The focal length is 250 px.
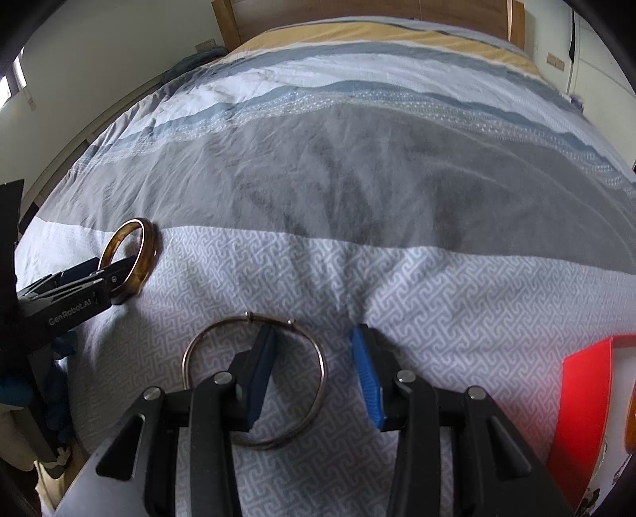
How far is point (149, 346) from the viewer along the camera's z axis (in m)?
0.10

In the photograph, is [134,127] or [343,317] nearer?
[343,317]

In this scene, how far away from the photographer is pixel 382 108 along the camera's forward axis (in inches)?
7.61

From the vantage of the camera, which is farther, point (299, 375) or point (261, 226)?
point (261, 226)

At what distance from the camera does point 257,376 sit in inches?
3.00

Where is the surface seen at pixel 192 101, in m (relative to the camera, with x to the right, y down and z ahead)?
(-0.262, -0.357, 0.386)

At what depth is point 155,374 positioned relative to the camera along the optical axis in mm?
95

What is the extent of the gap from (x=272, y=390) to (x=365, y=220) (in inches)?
3.63

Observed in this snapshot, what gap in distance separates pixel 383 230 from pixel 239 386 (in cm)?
9.4

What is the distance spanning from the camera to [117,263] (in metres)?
0.13

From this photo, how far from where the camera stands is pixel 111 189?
9.30 inches

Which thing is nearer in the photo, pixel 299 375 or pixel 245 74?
pixel 299 375

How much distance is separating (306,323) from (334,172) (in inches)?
3.81

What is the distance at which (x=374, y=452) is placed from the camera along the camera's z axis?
69 millimetres

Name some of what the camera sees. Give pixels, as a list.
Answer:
- red box (584, 402)
- thin silver wire bangle (318, 357)

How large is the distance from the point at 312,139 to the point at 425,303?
148mm

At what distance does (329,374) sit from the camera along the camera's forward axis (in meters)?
0.09

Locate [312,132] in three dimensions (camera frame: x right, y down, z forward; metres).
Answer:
(-0.002, -0.113, 0.181)
